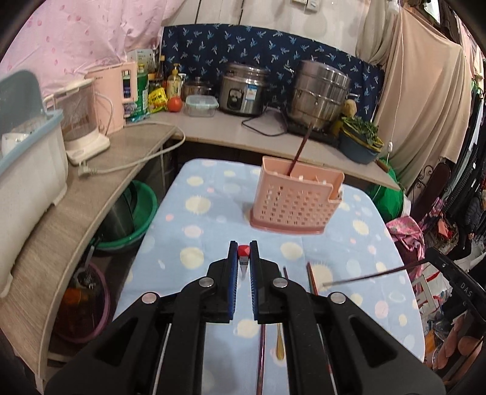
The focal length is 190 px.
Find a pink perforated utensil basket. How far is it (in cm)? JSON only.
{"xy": [287, 204], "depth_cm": 36.3}
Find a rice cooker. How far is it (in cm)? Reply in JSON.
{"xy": [243, 85], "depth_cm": 75.3}
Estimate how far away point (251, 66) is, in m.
0.736
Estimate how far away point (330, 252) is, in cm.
38.3
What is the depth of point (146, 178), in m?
0.713
